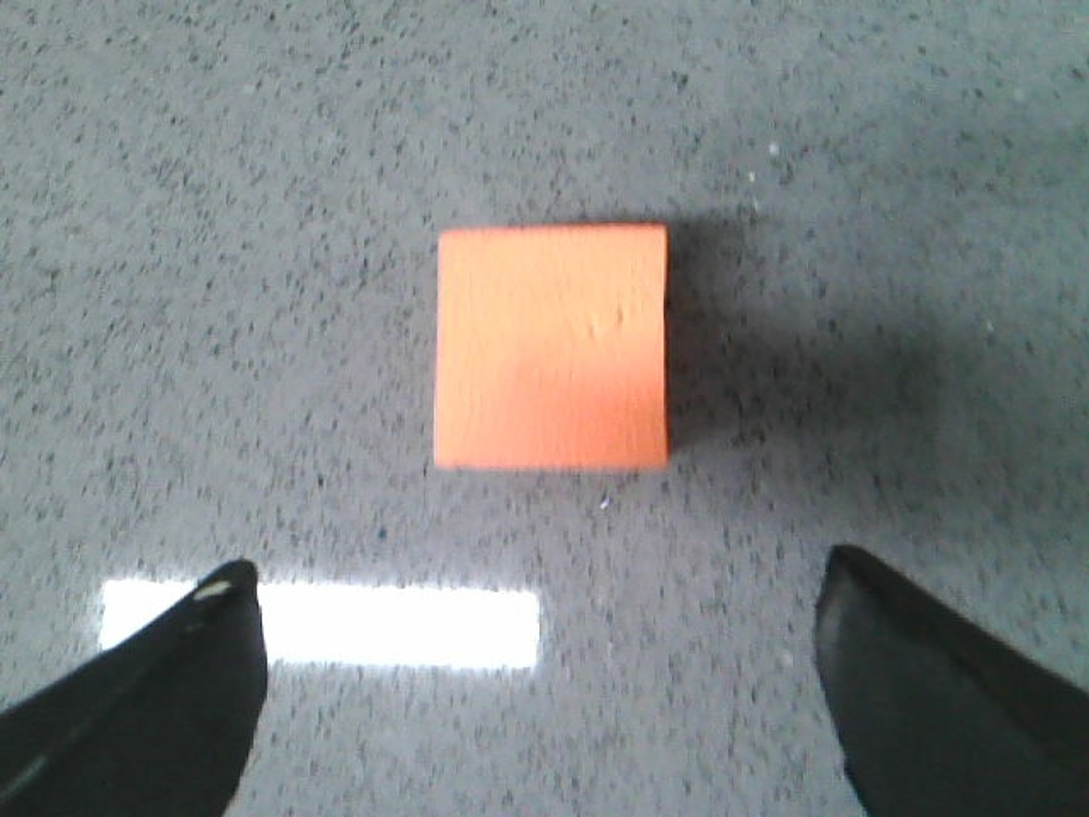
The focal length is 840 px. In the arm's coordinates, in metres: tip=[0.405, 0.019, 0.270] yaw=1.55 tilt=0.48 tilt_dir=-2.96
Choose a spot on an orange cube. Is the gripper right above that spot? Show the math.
Orange cube: pixel (550, 373)
Where the gripper would land: (607, 538)
Error right in the picture ≈ -0.011 m
Error up in the picture ≈ 0.046 m
Picture right, in the arm's axes = (cos(yaw), sin(yaw)) = (cos(1.55), sin(1.55)) = (0.021, 1.000)
Picture up, in the arm's axes = (-sin(yaw), cos(yaw)) = (-1.000, 0.021)
Move = error right × picture right + error up × picture up = -0.011 × (0.021, 1.000) + 0.046 × (-1.000, 0.021) = (-0.046, -0.010) m
New position = tip + move = (0.405, 0.019) + (-0.046, -0.010) = (0.359, 0.009) m
Distance to move = √((-0.046)² + (-0.010)²) = 0.047 m
Lined up (within 0.02 m)? 0.047 ≥ 0.02, so no
